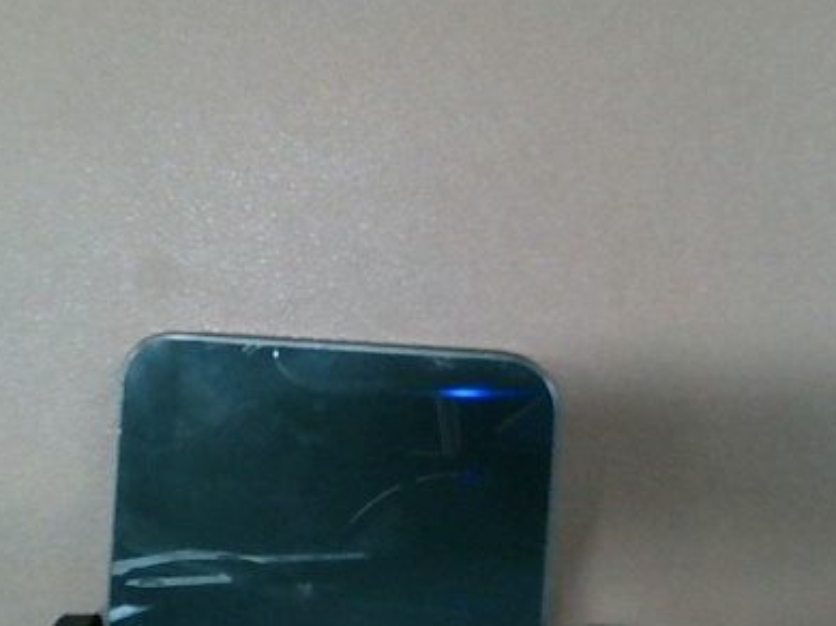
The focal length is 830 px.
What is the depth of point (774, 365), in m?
0.144
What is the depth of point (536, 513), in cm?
13.3
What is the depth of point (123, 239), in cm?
15.8
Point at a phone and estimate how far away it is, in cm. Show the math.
Pixel: (335, 513)
Endpoints: (109, 582), (544, 607)
Apparent span = sqrt((544 - 109)^2 + (607 - 582)^2) = 436 px
Actual span ≈ 7.3 cm
Distance = focal length * actual span / apparent span = 830 * 7.3 / 436 = 13.9 cm
